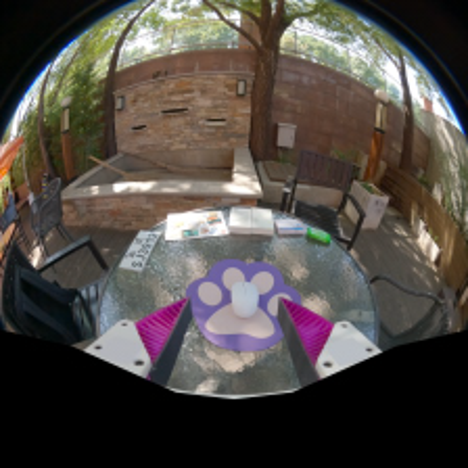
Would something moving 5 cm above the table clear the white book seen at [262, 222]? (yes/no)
Yes
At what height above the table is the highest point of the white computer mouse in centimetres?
4 cm
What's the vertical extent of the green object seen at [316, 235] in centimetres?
2 cm
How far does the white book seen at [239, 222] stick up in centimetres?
3 cm
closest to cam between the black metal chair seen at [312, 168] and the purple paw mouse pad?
The purple paw mouse pad
